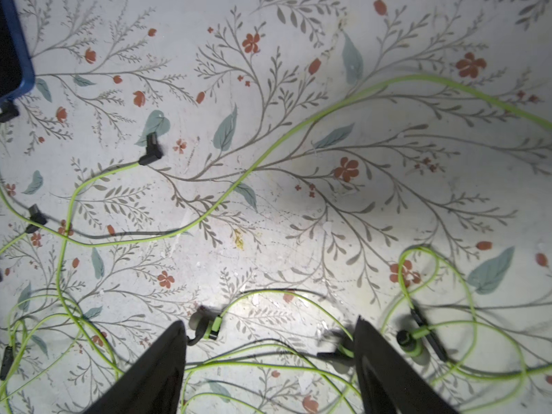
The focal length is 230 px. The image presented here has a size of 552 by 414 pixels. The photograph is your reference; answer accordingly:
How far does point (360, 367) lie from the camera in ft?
0.320

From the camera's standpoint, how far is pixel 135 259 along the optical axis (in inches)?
7.59

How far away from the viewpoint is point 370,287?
161mm

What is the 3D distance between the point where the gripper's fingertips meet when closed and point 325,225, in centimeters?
8.5

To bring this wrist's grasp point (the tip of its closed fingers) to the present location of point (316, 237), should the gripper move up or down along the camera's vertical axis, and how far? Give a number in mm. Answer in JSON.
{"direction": "up", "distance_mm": 29}

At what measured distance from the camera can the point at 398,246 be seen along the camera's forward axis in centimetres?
15.6

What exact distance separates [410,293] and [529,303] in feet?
0.228

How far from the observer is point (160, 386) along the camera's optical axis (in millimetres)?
64

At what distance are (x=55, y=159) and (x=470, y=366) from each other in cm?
34.8

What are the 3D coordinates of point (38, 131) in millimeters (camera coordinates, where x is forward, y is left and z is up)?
(199, 208, 62)

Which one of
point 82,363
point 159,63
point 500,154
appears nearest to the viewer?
point 500,154

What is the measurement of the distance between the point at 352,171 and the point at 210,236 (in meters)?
0.113

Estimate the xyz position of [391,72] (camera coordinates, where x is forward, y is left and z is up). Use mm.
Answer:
(148, -73, 80)

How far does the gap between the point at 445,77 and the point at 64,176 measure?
29.7 cm

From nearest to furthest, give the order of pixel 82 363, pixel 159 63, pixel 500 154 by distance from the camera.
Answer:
pixel 500 154 < pixel 159 63 < pixel 82 363

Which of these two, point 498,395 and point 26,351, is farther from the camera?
point 26,351

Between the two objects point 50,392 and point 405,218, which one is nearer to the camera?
point 405,218

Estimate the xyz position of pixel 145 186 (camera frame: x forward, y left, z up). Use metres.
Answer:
(0.185, 0.106, 0.015)

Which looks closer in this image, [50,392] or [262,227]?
[262,227]

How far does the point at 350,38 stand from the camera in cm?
15.0

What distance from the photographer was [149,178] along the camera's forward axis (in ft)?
0.604

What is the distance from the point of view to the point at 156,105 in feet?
0.583

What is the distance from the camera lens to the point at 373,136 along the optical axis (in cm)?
15.3

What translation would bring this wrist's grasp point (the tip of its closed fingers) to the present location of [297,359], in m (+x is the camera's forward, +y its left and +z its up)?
(0.079, -0.016, -0.057)

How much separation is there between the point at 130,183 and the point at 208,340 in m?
0.134

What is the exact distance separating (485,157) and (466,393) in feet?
0.470

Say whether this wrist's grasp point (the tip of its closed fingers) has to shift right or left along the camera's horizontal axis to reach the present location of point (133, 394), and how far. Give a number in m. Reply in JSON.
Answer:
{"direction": "left", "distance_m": 0.033}
